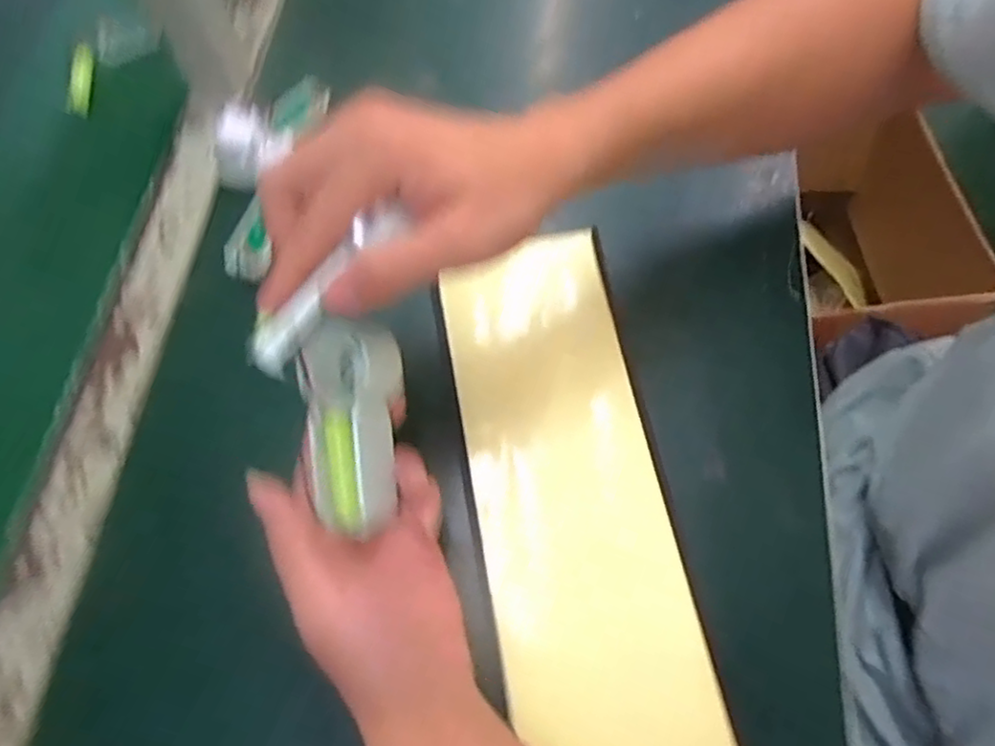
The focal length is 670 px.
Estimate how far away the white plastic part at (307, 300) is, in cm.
28.3
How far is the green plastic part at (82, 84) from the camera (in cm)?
53.5
